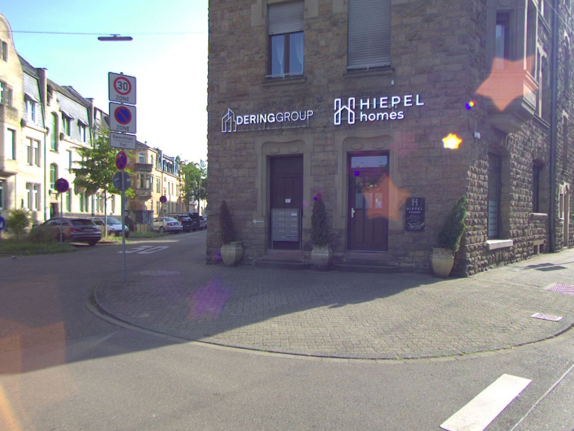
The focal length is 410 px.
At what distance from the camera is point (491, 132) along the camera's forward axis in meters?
11.2

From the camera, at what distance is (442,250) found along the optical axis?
962 cm

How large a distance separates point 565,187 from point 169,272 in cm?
1702

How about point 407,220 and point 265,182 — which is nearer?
point 407,220

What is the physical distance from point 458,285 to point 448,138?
11.4 feet

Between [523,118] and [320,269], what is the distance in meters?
7.26

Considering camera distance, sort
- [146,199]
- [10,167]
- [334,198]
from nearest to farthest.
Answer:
[334,198] < [10,167] < [146,199]

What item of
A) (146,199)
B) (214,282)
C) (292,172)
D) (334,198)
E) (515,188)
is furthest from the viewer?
(146,199)

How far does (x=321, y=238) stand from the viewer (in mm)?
10420

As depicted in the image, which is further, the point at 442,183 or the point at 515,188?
the point at 515,188

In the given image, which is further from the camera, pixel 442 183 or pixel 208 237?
pixel 208 237

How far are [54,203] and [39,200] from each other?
2.63 m

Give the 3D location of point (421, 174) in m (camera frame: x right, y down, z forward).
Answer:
(3.30, -0.97, 10.22)

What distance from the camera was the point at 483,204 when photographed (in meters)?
10.8

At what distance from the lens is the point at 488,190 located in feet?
36.2

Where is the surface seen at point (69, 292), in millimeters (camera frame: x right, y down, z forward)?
(-4515, 1526, 8192)

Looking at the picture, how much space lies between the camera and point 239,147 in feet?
38.0

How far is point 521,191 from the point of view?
44.6ft

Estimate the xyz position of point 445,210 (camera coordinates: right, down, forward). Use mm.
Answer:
(3836, -112, 10095)

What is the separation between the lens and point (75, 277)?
10.2 metres

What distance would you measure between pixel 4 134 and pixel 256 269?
27.5m

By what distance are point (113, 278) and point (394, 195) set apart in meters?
7.12

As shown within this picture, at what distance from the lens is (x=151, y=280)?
8968 millimetres
